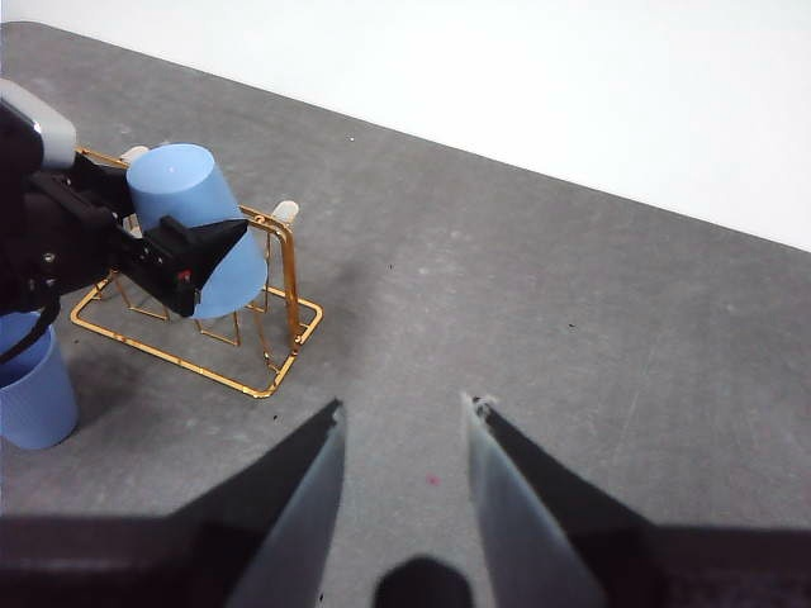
**Tell me whether the blue cup seen at (33, 388) sits left of the fingers.**
yes

**By how much should the gripper move forward to bring its tips level with the blue cup seen at (33, 388)?**
10.1 inches in the pointing direction.

